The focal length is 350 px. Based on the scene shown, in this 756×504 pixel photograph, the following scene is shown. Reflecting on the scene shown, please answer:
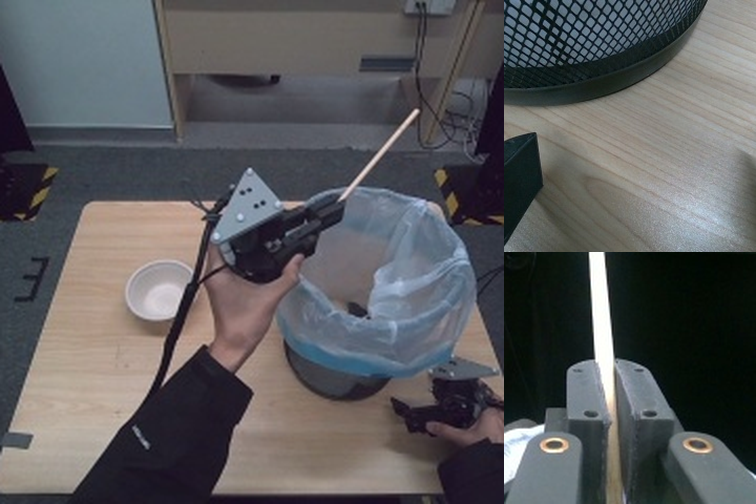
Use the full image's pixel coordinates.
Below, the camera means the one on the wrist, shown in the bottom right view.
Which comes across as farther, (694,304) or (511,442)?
(694,304)

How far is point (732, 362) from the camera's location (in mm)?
1114

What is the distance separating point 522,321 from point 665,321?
645 mm

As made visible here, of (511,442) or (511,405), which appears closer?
(511,442)

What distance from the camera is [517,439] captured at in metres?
0.270

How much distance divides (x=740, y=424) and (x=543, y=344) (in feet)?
2.733

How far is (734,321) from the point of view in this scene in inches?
42.42

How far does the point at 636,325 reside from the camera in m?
1.228

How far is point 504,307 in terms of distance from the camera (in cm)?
139.7

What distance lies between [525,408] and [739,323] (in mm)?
1017

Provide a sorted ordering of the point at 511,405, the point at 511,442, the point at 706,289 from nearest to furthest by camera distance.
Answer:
the point at 511,442
the point at 706,289
the point at 511,405

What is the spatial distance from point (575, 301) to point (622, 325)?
0.224 m

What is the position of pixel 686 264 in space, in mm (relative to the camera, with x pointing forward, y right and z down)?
(1085, 163, -344)

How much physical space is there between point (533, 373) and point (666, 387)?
0.648 metres

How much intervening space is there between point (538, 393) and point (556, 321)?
0.365 meters

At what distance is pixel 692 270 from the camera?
1.083 metres

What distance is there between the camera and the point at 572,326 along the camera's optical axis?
137.4 cm

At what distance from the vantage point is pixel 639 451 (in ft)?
0.264

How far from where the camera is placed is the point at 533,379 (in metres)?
1.564

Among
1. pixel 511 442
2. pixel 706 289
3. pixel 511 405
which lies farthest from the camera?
pixel 511 405

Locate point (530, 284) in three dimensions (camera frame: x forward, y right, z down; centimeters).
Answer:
(141.3, -42.0, -39.3)

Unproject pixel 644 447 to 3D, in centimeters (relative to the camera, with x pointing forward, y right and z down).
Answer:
(8.0, 0.3, 1.5)
